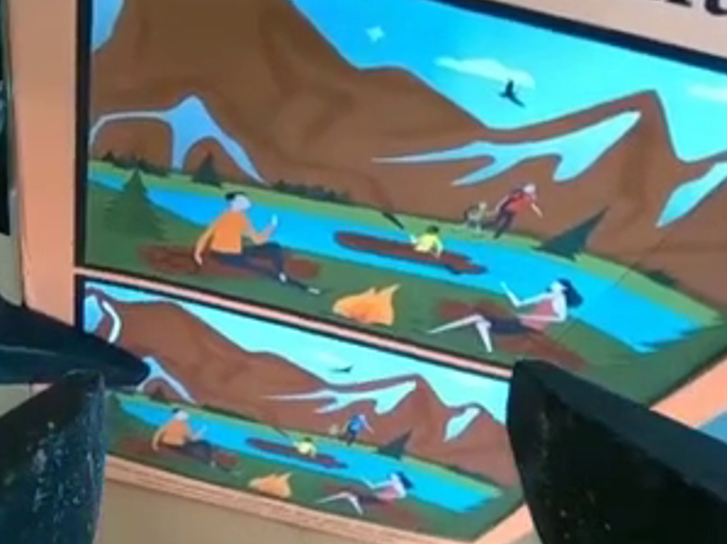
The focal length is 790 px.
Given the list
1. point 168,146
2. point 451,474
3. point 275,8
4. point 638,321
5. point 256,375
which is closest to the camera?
point 275,8

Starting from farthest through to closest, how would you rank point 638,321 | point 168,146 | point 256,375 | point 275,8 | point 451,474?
point 451,474 > point 256,375 > point 638,321 > point 168,146 > point 275,8

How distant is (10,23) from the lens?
0.466ft

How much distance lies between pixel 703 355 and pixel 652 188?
62 millimetres

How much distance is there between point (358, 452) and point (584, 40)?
177 millimetres

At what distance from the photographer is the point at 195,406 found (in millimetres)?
263

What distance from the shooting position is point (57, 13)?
139 mm

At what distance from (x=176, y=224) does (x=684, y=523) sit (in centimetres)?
13.6

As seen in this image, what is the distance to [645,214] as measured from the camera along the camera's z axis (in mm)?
172

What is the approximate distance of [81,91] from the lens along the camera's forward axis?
0.154m

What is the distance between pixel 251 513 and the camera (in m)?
0.343

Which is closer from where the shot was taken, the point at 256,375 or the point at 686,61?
the point at 686,61

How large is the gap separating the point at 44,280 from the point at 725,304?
17.0 cm

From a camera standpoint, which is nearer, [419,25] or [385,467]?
[419,25]

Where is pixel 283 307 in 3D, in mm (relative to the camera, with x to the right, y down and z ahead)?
(-22, 9, 210)

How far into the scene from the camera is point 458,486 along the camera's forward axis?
29.0cm

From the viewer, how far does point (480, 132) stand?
6.11 inches

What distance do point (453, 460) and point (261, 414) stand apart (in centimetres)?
6.6

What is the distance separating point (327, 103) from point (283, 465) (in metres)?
0.177

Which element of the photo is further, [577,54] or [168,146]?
[168,146]

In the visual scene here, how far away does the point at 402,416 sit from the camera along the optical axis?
25.1 cm

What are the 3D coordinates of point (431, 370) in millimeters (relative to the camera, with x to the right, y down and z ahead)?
(18, 28, 226)

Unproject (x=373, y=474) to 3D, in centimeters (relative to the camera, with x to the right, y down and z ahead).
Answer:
(0.2, 7.4, 29.1)
